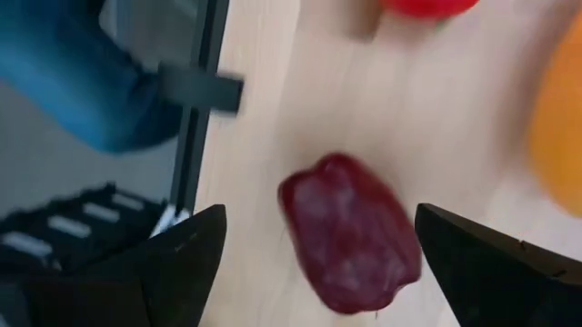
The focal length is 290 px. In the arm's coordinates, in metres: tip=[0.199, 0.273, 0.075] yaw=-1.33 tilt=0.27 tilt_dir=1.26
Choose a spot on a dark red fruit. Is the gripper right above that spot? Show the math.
Dark red fruit: pixel (350, 231)
Going straight down, the gripper lands at: (331, 184)
Error right in the picture ≈ 0.010 m
Error up in the picture ≈ -0.021 m
Picture right, in the arm's axes = (cos(yaw), sin(yaw)) = (cos(-1.33), sin(-1.33)) = (0.238, -0.971)
Picture up, in the arm's axes = (-sin(yaw), cos(yaw)) = (0.971, 0.238)
Move = error right × picture right + error up × picture up = 0.010 × (0.238, -0.971) + (-0.021) × (0.971, 0.238) = (-0.018, -0.015) m
Goal = tip + move = (0.199, 0.273) + (-0.018, -0.015) = (0.181, 0.258) m
Length of the move = √((-0.018)² + (-0.015)²) = 0.023 m
Lined up (within 0.02 m)? 0.023 ≥ 0.02, so no
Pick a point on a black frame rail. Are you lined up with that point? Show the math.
Black frame rail: pixel (196, 136)
Going straight down, the gripper lands at: (331, 184)
Error right in the picture ≈ -0.097 m
Error up in the picture ≈ 0.017 m
Picture right, in the arm's axes = (cos(yaw), sin(yaw)) = (cos(-1.33), sin(-1.33)) = (0.238, -0.971)
Picture up, in the arm's axes = (-sin(yaw), cos(yaw)) = (0.971, 0.238)
Move = error right × picture right + error up × picture up = -0.097 × (0.238, -0.971) + 0.017 × (0.971, 0.238) = (-0.007, 0.098) m
Goal = tip + move = (0.199, 0.273) + (-0.007, 0.098) = (0.192, 0.371) m
Length of the move = √((-0.007)² + 0.098²) = 0.098 m
Lined up (within 0.02 m)? 0.098 ≥ 0.02, so no
